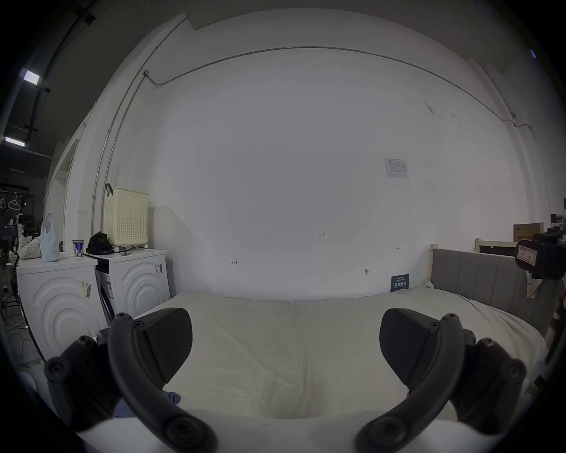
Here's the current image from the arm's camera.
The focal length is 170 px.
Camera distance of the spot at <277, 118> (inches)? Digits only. 48.0
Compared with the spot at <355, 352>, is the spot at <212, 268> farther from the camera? Yes
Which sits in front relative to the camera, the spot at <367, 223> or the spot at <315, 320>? spot at <315, 320>
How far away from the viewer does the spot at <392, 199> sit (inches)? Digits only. 43.9
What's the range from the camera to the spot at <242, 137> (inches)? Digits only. 49.0
